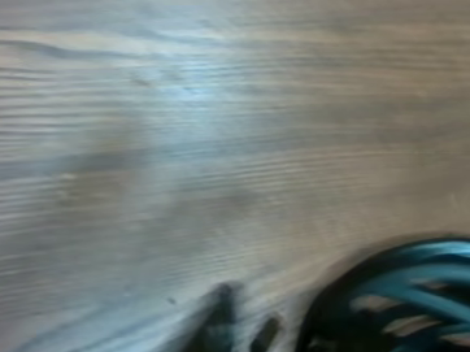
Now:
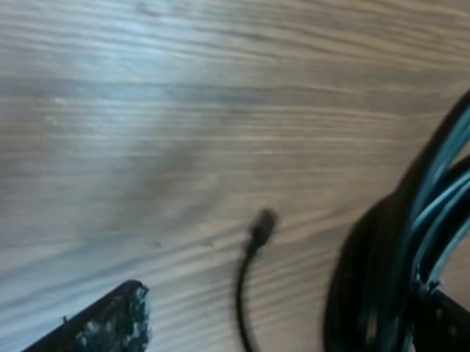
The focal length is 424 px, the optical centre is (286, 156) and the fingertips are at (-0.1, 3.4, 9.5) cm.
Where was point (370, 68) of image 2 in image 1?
[375, 99]
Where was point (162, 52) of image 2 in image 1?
[160, 117]
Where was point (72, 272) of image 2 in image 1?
[93, 333]
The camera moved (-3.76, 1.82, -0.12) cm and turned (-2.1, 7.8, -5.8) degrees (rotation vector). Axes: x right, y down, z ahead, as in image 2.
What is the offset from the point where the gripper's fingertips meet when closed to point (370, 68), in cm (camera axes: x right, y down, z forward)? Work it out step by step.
In image 1: (375, 99)
Lens distortion: small
Without the rotation = (375, 99) rotated by (2.1, -7.8, 5.8) degrees = (322, 91)
Parallax in x = 322 − 370 = -48 px
Pixels from centre = 322 − 286 = 36 px
Depth = (focal length × move right − pixels from centre × move ahead) ÷ parallax = (424 × (-3.76) − 36 × (-0.12)) ÷ (-48) = (-1594.24 − (-4.32)) ÷ (-48) = -1589.92 ÷ (-48) = 33.1 cm
Right of the camera = (x − centre x) × depth ÷ focal length = (370 − 286) × 33.1 ÷ 424 = 6.6 cm
Down from the camera = (y − centre y) × depth ÷ focal length = (68 − 156) × 33.1 ÷ 424 = -6.9 cm
Offset = (right, down, depth) − fingertips = (6.6, -6.9, 33.1) − (-0.1, 3.4, 9.5) = (6.7, -10.3, 23.6) cm
Between the fingers? no
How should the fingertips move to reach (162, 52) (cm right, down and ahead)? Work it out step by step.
In image 1: (160, 117)
Lens distortion: small
Without the rotation = (160, 117) rotated by (2.1, -7.8, 5.8) degrees = (99, 83)
Parallax in x = 99 − 162 = -63 px
Pixels from centre = 99 − 286 = -187 px
Depth = (focal length × move right − pixels from centre × move ahead) ÷ parallax = (424 × (-3.76) − (-187) × (-0.12)) ÷ (-63) = (-1594.24 − 22.44) ÷ (-63) = -1616.68 ÷ (-63) = 25.7 cm
Right of the camera = (x − centre x) × depth ÷ focal length = (162 − 286) × 25.7 ÷ 424 = -7.5 cm
Down from the camera = (y − centre y) × depth ÷ focal length = (52 − 156) × 25.7 ÷ 424 = -6.3 cm
Offset = (right, down, depth) − fingertips = (-7.5, -6.3, 25.7) − (-0.1, 3.4, 9.5) = (-7.4, -9.7, 16.2) cm
Between the fingers? no
